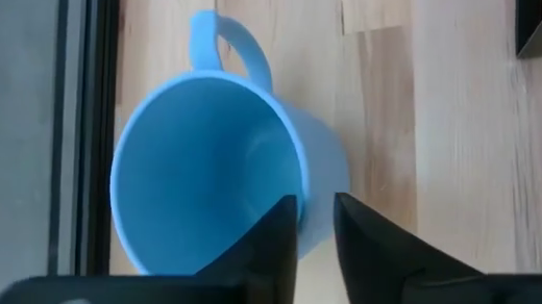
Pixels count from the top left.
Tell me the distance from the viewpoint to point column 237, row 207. Approx. 20.5 centimeters
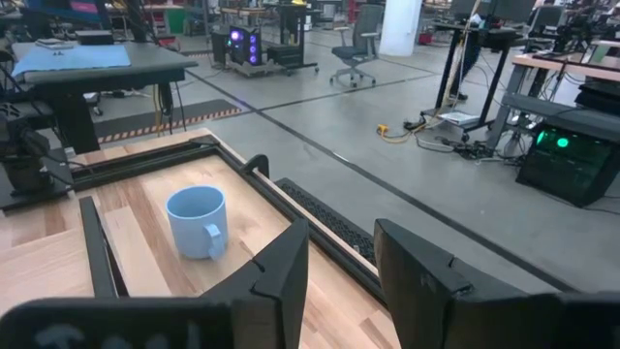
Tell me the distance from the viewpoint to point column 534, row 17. Approx. 257.0 centimeters
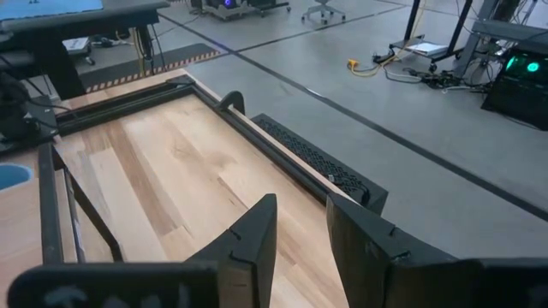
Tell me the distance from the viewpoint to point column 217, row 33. Approx. 381.0 centimeters
